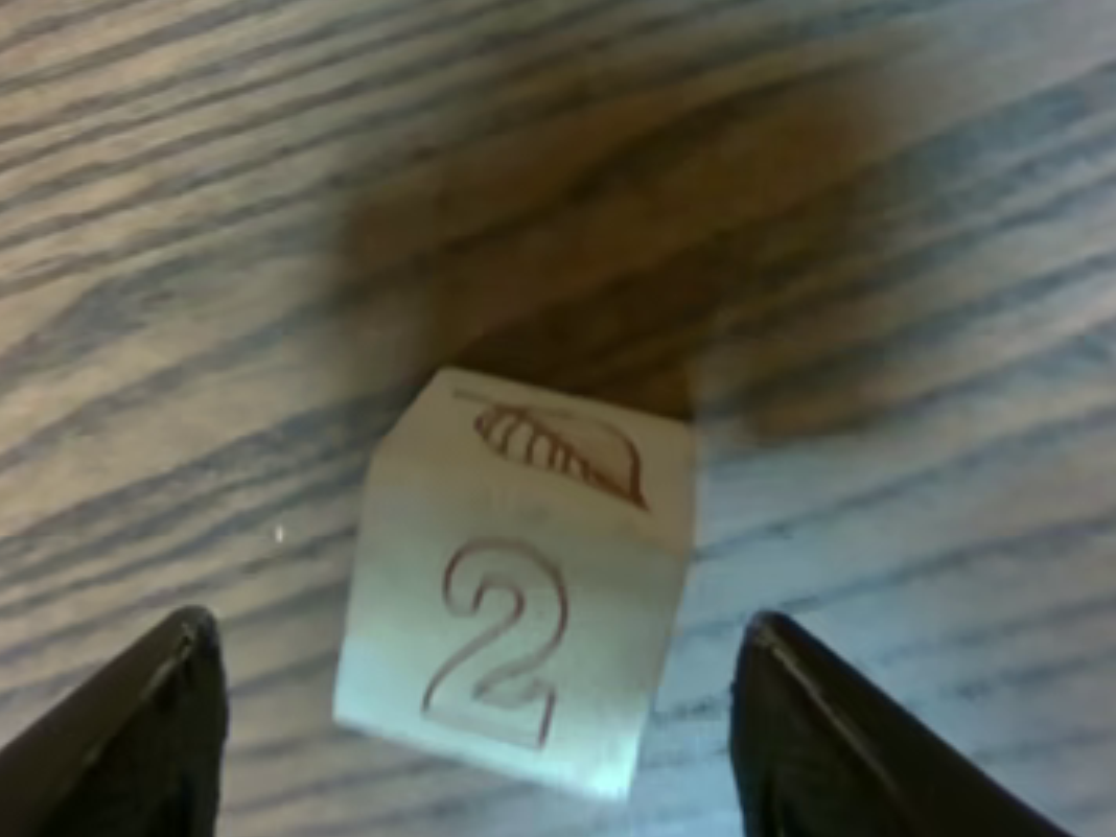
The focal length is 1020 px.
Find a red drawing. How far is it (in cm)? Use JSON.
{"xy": [493, 700], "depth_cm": 9.5}
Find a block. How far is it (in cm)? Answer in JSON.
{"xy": [528, 487], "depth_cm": 9.3}
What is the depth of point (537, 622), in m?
0.093
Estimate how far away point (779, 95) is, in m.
0.107
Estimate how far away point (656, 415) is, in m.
0.117
